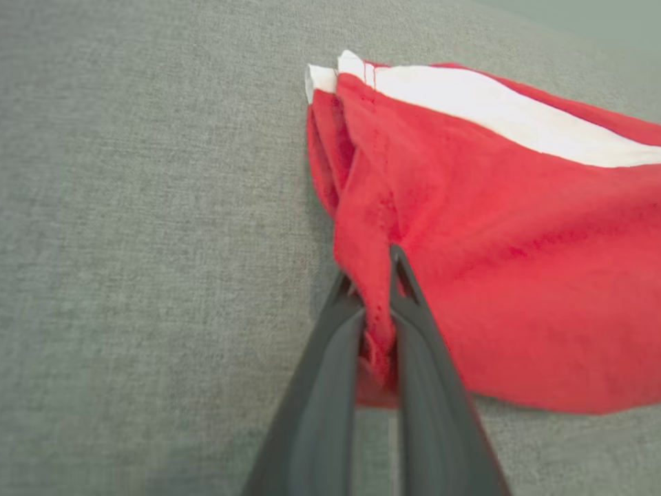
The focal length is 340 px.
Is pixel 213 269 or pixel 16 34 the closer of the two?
pixel 213 269

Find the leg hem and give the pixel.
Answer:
(345, 159)

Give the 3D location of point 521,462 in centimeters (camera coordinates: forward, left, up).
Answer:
(9.9, -6.0, -6.7)

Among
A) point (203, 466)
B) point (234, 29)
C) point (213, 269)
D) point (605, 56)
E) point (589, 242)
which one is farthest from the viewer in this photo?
point (605, 56)

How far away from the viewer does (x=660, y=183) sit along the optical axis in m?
0.14

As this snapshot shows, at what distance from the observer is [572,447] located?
10.3 centimetres

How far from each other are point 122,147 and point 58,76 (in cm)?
4.6

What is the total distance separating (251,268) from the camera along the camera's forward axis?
0.11 m

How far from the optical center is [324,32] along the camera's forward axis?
0.18 meters

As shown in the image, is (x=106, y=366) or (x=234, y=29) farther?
(x=234, y=29)

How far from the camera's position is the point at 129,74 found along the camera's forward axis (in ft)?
0.46

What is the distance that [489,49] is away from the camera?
209mm

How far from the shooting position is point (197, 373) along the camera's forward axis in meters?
0.10

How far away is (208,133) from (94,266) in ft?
0.20

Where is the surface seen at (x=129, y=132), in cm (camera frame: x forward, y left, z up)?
(12.6, 7.3, 4.2)

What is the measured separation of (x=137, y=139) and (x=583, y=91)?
0.27 metres

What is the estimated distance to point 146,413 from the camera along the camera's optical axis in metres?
0.09

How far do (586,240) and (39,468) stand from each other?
0.634ft
